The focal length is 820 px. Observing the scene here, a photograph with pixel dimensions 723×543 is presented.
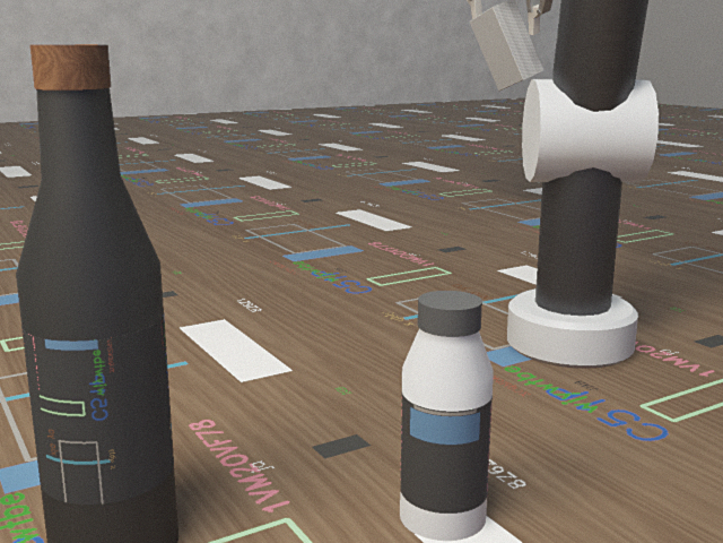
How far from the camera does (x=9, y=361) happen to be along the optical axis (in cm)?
61.2

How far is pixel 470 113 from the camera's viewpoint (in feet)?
8.722

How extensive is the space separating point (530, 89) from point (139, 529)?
0.413m

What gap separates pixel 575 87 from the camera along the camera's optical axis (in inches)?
22.13

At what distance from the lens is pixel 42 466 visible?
14.04 inches

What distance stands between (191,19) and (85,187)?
7.948 ft

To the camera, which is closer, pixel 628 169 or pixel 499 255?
pixel 628 169

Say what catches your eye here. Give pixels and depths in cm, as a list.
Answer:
- bottle (446, 420): 37.8 cm
- box (506, 44): 98.7 cm

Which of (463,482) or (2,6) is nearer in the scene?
(463,482)

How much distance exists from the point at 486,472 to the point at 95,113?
0.243 meters

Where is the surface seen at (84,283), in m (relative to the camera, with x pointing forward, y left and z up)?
(0.325, 0.111, -0.005)

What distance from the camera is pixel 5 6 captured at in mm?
2303

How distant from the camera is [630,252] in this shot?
93.0cm

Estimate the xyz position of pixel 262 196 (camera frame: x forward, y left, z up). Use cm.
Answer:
(126.0, 15.3, 11.6)

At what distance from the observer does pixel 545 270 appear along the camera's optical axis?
61.8 cm

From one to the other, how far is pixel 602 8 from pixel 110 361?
0.386 m

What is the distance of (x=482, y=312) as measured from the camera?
2.380ft

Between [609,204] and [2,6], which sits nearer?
[609,204]
